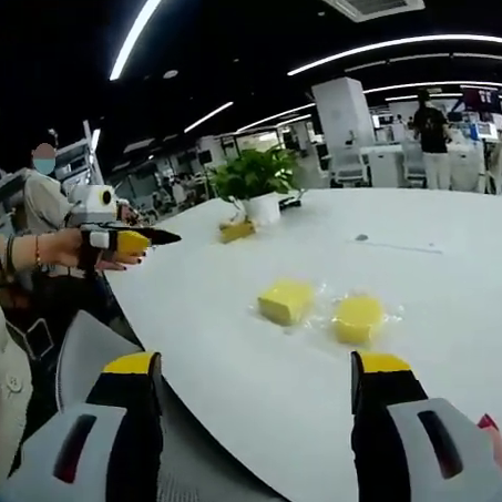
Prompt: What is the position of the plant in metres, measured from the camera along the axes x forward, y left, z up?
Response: (0.871, -0.009, 0.309)

